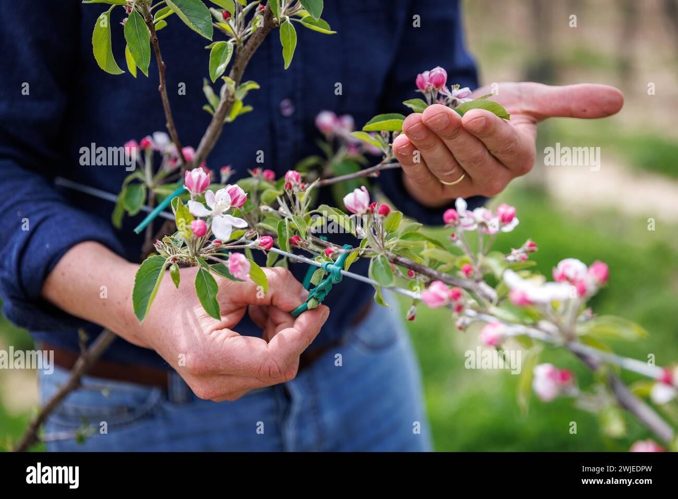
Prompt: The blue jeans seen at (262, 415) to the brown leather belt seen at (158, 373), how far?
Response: 97mm

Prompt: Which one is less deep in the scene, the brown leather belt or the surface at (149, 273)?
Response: The surface at (149, 273)

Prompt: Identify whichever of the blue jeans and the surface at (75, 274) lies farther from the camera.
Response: The blue jeans

